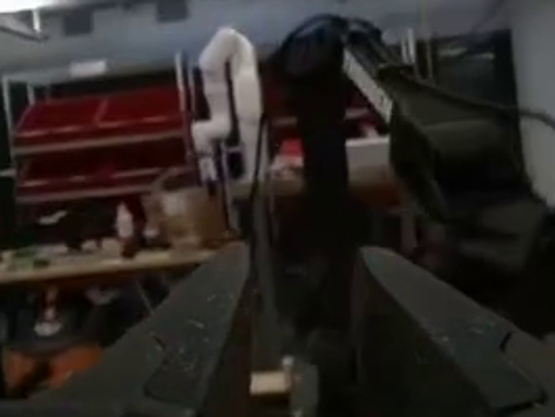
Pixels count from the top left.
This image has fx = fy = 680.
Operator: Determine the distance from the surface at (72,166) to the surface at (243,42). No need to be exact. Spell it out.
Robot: Five feet
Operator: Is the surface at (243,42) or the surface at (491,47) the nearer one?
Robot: The surface at (243,42)
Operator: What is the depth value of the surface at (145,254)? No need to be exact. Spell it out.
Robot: Nine feet
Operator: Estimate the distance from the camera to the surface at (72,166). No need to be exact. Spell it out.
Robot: Twelve feet
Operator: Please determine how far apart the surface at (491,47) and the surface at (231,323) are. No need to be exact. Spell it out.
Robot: Sixteen feet
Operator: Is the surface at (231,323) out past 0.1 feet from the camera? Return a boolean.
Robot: True
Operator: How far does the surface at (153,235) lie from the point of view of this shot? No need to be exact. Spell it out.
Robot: Nine feet
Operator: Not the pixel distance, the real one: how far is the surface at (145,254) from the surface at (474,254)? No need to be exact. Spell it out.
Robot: Eight feet
